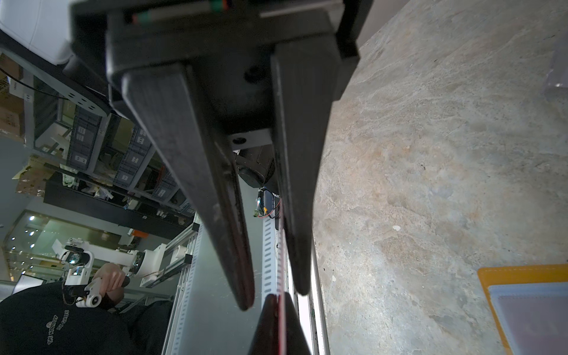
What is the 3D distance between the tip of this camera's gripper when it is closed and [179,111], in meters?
0.085

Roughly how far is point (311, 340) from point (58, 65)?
1.531ft

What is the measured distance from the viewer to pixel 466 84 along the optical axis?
0.268m

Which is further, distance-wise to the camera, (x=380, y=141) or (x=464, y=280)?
(x=380, y=141)

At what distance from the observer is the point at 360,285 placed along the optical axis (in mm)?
266

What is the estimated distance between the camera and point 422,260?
8.98 inches

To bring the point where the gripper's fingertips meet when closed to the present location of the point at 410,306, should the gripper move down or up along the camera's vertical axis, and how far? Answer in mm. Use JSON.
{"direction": "down", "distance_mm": 69}

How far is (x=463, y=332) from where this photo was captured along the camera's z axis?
184 millimetres

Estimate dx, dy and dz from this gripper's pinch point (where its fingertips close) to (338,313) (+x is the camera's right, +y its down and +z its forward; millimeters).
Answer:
(90, 106, 179)

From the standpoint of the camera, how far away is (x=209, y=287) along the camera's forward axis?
53.9 centimetres

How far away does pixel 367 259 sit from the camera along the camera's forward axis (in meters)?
0.273

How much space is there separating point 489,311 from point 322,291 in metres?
0.179

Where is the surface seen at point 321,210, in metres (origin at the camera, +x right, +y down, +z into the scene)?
(0.087, 0.034, 0.367)

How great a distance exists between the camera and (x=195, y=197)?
0.062 m

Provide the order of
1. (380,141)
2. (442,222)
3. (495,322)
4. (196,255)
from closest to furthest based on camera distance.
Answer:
(495,322), (442,222), (380,141), (196,255)

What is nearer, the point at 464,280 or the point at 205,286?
the point at 464,280

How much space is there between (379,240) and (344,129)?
22.4cm

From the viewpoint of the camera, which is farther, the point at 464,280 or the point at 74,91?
the point at 74,91

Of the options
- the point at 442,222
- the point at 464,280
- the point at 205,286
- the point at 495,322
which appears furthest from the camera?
the point at 205,286

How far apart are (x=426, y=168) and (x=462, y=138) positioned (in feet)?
0.161

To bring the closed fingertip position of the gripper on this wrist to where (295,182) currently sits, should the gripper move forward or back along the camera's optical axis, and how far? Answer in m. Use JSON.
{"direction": "back", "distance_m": 0.030}

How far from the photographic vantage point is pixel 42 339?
63.0 centimetres

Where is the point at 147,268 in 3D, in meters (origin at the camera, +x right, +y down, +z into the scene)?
(-0.546, 0.312, 0.863)

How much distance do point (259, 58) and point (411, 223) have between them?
27.1cm

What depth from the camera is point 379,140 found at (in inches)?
13.11

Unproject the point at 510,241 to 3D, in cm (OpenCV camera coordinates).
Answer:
(22.1, 4.3, 18.6)

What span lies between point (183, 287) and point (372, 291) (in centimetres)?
61.8
